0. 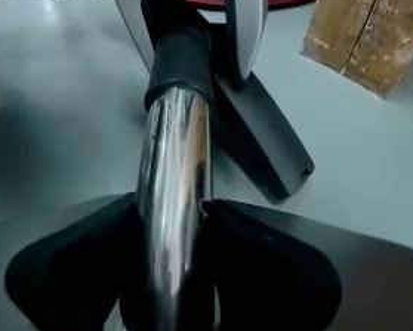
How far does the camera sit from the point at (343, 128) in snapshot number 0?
25.4 cm
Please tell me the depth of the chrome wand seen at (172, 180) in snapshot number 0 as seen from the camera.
10.0 cm
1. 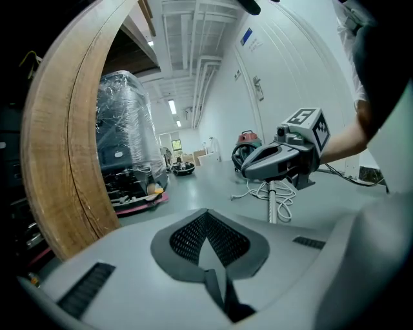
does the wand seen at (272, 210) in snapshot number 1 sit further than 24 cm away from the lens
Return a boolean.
true
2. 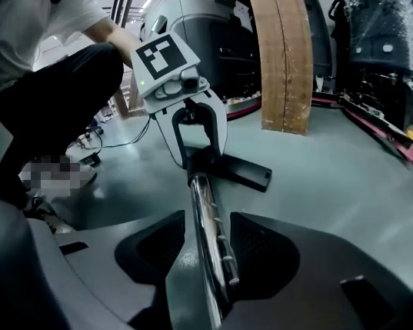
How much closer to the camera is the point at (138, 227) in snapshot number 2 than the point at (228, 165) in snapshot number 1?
164.6 cm
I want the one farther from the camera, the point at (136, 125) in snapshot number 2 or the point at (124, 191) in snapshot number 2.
the point at (136, 125) in snapshot number 2
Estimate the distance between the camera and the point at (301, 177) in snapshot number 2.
19.9 cm
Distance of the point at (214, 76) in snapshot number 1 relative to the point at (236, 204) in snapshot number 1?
305.4 cm
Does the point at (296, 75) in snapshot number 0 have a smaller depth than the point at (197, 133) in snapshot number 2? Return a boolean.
true
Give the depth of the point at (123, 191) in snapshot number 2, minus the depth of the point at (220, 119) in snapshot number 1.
-230.6 cm
